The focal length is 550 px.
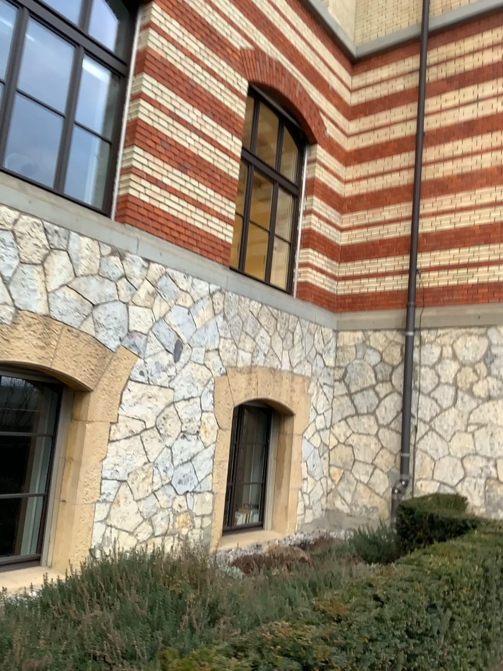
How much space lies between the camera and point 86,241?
4.79 meters

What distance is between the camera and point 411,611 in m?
2.28

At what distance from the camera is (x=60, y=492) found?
15.8 feet

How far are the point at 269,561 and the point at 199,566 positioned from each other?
1.16m

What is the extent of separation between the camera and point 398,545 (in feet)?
15.7

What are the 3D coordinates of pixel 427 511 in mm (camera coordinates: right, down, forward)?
(1513, 1567, 4754)

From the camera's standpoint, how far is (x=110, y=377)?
16.1 feet

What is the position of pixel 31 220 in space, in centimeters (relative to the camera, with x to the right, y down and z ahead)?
(-171, -84, 433)

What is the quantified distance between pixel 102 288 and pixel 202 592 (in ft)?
9.07

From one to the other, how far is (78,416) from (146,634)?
255 centimetres

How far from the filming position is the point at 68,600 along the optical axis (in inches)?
120

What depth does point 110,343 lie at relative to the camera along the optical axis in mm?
4973

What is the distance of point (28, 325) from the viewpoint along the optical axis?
432 cm

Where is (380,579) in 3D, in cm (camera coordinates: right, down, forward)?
(57, 110, 244)

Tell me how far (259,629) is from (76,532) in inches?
131

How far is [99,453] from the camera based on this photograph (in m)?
4.86
